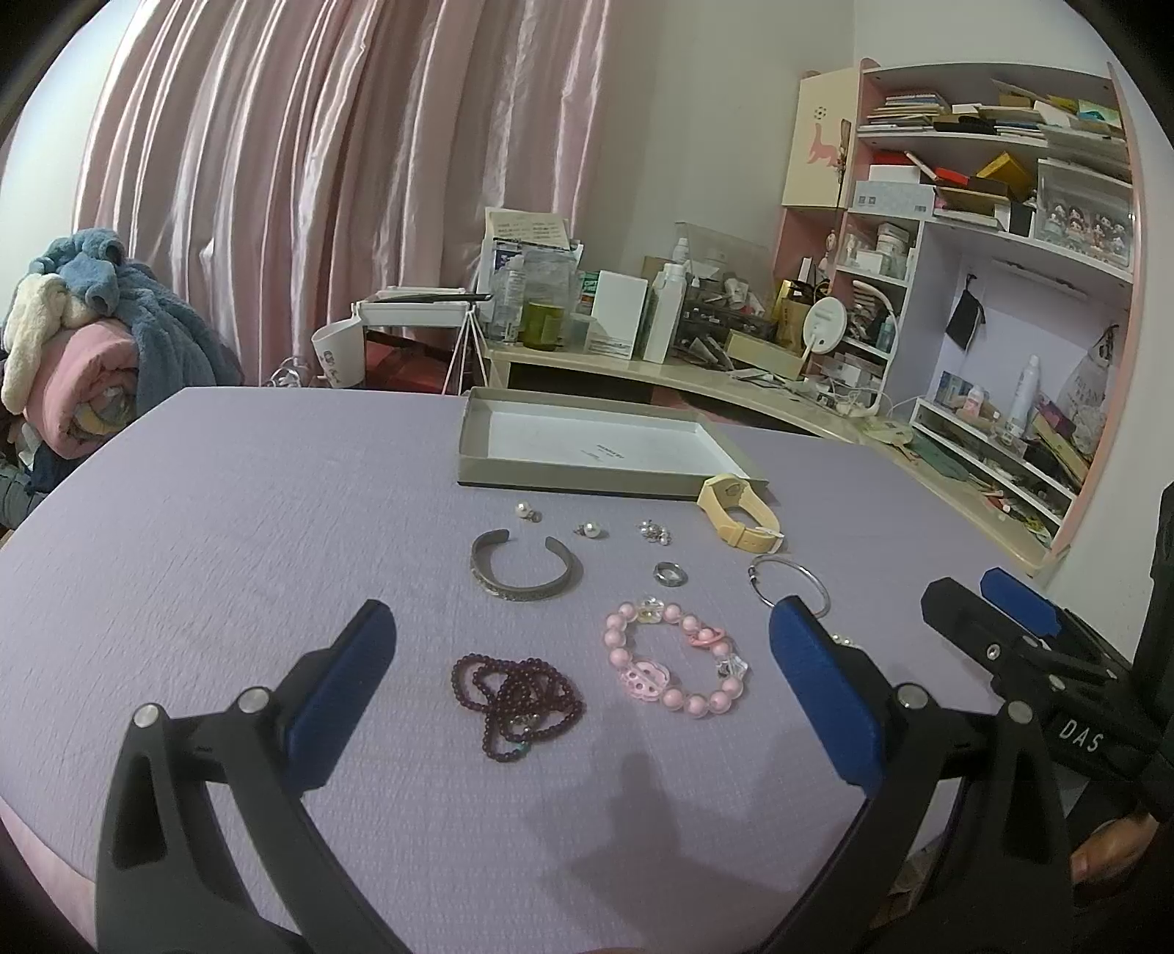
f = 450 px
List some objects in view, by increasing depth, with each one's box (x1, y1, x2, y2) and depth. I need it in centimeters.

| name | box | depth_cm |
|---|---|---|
| dark red bead bracelet | [451, 654, 583, 763] | 20.0 |
| pink bead bracelet | [603, 597, 748, 718] | 21.8 |
| silver bangle | [470, 529, 577, 602] | 28.5 |
| silver ring | [654, 561, 688, 588] | 31.2 |
| yellow watch | [697, 474, 784, 554] | 39.1 |
| white rectangular tray | [459, 388, 766, 499] | 46.6 |
| white paper cup | [312, 317, 365, 388] | 65.5 |
| green glass jar | [519, 302, 564, 352] | 87.1 |

